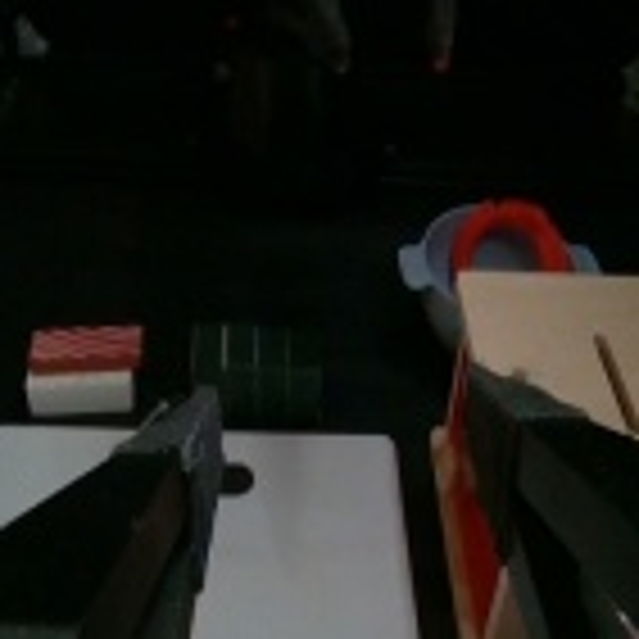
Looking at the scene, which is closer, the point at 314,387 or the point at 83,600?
the point at 83,600

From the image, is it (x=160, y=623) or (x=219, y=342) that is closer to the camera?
(x=160, y=623)

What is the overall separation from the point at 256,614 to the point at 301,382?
134mm

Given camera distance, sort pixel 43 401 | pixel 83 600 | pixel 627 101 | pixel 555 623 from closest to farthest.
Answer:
pixel 83 600 < pixel 555 623 < pixel 43 401 < pixel 627 101

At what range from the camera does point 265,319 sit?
572mm

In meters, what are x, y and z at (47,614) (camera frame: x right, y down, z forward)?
(-0.029, 0.023, 0.075)

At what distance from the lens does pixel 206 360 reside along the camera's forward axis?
496mm

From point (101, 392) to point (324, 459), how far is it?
15.5cm

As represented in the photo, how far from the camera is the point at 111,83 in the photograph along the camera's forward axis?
0.701 metres

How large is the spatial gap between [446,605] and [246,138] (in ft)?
1.278

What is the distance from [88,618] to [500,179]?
704 millimetres

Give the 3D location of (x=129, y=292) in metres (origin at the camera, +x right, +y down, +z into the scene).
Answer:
(-0.155, -0.017, 0.579)

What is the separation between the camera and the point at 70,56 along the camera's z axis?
2.317 ft

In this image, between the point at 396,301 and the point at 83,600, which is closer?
the point at 83,600

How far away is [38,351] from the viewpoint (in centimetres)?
48.8

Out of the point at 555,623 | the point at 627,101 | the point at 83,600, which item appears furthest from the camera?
the point at 627,101

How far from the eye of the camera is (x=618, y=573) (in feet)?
0.293

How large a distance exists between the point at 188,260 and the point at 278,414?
0.171 m

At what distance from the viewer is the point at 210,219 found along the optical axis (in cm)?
66.2

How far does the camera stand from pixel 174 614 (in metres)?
0.115

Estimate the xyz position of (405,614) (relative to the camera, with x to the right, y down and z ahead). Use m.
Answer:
(0.049, 0.126, 0.405)

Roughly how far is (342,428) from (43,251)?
293 millimetres

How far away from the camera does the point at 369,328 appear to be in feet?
1.883
